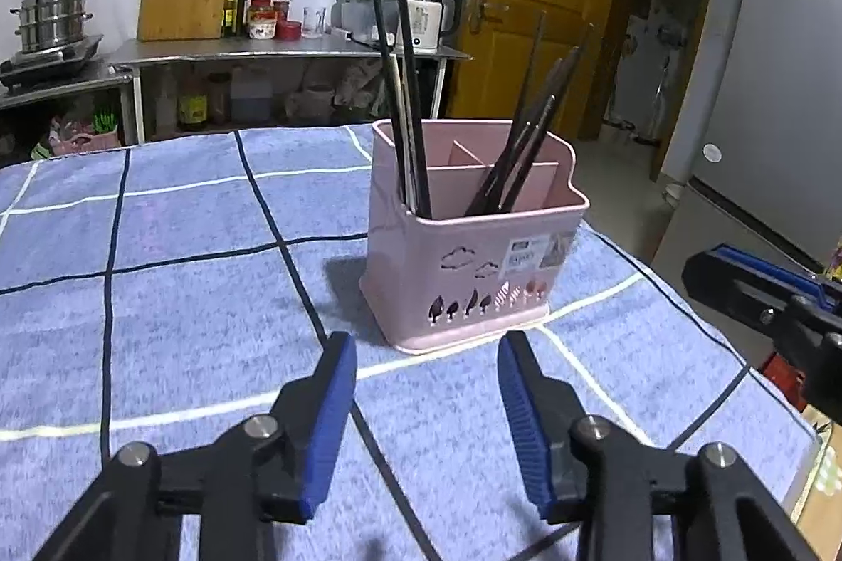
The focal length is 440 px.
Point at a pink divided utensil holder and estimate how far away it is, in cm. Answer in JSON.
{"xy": [448, 279], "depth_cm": 28.6}
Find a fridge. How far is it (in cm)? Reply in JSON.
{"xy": [792, 150], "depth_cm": 77.7}
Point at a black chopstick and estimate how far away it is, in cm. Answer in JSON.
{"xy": [421, 208], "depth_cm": 25.7}
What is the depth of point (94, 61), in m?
1.003
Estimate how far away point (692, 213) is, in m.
1.067
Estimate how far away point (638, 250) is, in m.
1.922
